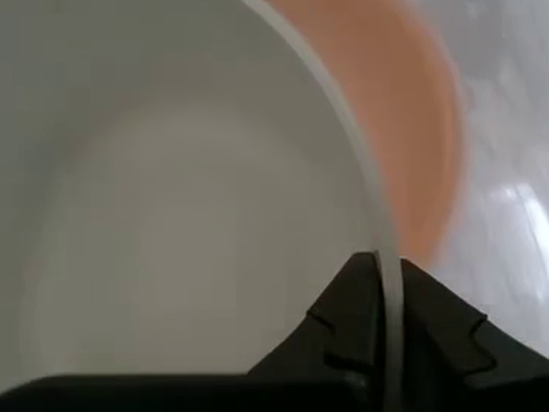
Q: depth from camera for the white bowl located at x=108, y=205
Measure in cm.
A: 15.9 cm
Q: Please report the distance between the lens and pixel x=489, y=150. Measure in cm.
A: 28.0 cm
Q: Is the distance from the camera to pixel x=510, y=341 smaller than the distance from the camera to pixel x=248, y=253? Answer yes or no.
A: yes
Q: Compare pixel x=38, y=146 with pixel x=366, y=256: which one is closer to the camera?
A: pixel x=366, y=256
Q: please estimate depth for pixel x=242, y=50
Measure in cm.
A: 12.2 cm
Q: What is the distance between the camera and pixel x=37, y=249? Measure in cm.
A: 16.6 cm
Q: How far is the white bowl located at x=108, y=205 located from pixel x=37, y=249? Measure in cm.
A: 2.8 cm
